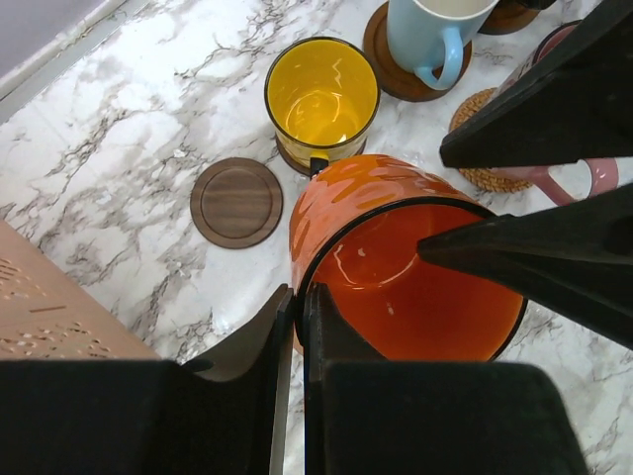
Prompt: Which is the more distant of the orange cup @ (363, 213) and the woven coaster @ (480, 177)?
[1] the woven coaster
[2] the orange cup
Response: 1

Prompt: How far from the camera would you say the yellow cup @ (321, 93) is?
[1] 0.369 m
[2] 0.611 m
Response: 1

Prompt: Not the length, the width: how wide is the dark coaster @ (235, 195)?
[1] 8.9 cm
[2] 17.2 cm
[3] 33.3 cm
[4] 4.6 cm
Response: 1

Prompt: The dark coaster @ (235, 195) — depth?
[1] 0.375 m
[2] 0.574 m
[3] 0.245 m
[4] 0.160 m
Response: 1

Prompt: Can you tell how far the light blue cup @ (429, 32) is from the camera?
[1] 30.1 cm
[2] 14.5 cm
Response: 1

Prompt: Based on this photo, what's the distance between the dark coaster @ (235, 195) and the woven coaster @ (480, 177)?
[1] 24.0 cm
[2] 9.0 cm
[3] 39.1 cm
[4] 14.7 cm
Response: 1

